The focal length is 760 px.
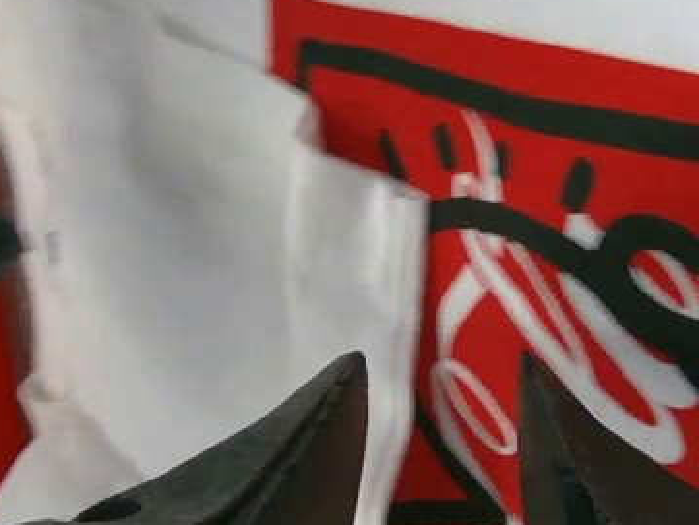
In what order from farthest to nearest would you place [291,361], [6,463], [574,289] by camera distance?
[6,463]
[291,361]
[574,289]

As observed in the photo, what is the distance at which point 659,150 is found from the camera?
140 millimetres

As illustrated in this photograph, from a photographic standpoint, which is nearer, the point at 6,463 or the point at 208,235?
the point at 208,235

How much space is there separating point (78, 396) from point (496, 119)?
272mm

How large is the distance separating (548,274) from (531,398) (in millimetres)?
53

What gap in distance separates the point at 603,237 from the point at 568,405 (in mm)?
55

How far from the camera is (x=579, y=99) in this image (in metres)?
0.150

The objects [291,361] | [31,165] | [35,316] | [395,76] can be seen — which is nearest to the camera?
[395,76]

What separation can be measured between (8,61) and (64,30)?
0.168 feet

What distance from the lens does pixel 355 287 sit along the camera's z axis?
0.204 m

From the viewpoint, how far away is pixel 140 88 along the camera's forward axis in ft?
0.877

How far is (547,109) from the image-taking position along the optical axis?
156 millimetres

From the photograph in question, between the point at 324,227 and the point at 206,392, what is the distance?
0.370 ft

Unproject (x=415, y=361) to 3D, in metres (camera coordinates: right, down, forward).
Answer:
(0.018, 0.026, 0.202)

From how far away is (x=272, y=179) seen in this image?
22.9 centimetres

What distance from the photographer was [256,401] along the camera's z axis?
0.879 feet

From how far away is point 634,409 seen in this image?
0.158 metres

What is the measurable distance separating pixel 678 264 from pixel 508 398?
58mm

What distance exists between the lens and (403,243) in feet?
0.633

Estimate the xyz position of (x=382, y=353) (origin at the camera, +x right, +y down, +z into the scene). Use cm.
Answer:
(0.9, 2.4, 19.9)

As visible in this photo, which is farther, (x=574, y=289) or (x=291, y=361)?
(x=291, y=361)

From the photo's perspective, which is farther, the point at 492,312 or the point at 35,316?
the point at 35,316

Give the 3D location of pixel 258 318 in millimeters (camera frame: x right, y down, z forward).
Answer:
(-29, 18, 254)
